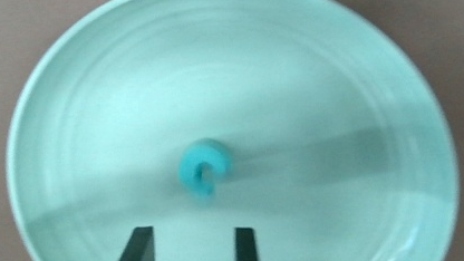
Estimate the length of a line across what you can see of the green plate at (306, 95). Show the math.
Actual size ≈ 19.2 cm
Opposite edges: (10, 198), (445, 120)
Apparent size = √((445 − 10)² + (198 − 120)²) = 442 px
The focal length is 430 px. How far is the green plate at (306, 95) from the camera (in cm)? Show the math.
Depth = focal length × actual size ÷ apparent size = 430 × 19.2 ÷ 442 = 18.7 cm
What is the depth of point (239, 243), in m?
0.146
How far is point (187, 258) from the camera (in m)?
0.220
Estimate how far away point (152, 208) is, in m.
0.214
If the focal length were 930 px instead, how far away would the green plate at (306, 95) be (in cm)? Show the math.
Depth = focal length × actual size ÷ apparent size = 930 × 19.2 ÷ 442 = 40.4 cm
